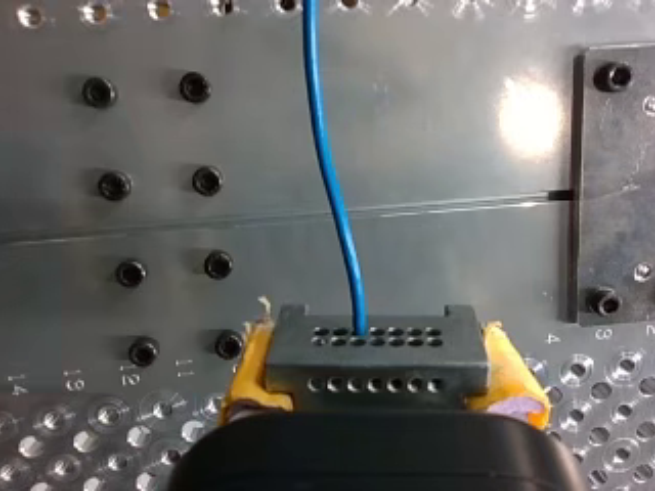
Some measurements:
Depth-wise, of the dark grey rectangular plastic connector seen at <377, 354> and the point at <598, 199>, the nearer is the dark grey rectangular plastic connector seen at <377, 354>.
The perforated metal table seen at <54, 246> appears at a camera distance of 0.220 m.
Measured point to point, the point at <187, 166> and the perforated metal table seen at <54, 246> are 0.054 m apart.
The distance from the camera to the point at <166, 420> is 0.237 m.
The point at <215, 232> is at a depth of 0.220 m.
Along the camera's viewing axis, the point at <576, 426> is 0.243 m out.
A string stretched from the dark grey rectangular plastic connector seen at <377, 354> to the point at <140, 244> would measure 0.134 m.
